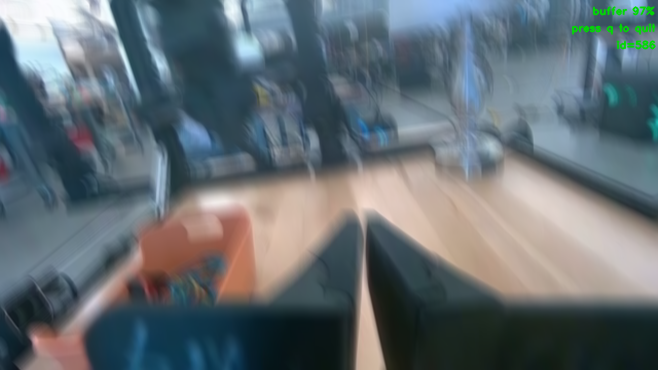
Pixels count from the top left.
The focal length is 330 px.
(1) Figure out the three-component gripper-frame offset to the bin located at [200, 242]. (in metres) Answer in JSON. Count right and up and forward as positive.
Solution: {"right_m": -0.166, "up_m": -0.154, "forward_m": 0.260}
